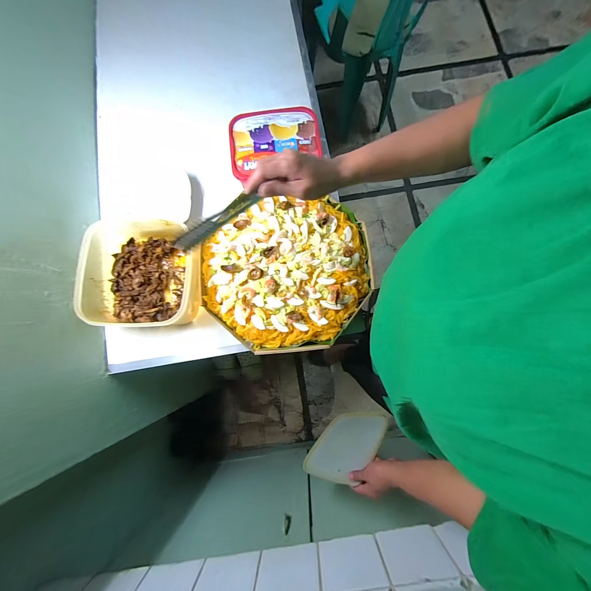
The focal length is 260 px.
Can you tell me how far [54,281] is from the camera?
0.47 metres

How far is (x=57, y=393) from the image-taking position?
0.44 meters

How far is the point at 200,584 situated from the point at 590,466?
23.65 inches

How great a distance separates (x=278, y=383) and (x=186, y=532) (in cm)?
61.3

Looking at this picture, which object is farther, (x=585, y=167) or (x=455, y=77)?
(x=455, y=77)

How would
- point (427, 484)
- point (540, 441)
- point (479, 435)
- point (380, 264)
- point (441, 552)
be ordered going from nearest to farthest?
point (540, 441) < point (479, 435) < point (427, 484) < point (441, 552) < point (380, 264)

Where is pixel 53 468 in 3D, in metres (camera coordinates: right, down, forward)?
(-0.381, 0.272, 0.401)

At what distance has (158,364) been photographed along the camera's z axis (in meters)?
0.55

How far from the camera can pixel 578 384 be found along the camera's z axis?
13.1 cm

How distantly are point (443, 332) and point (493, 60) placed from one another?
81.14 inches

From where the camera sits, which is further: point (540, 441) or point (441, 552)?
point (441, 552)

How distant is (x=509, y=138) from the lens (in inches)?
8.56

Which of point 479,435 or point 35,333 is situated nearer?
point 479,435

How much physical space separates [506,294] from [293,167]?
0.885 ft

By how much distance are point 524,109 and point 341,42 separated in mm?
1170

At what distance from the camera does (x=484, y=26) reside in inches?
55.68

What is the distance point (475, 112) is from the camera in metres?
0.31

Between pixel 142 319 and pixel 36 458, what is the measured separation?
255mm

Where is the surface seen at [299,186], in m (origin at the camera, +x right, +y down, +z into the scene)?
(0.005, -0.148, 0.346)

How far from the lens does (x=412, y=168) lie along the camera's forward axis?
1.178 ft

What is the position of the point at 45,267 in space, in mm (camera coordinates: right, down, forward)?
(-445, -50, 454)

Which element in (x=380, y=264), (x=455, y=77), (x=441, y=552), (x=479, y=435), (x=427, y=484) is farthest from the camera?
(x=455, y=77)

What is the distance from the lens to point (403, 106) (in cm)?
144.0
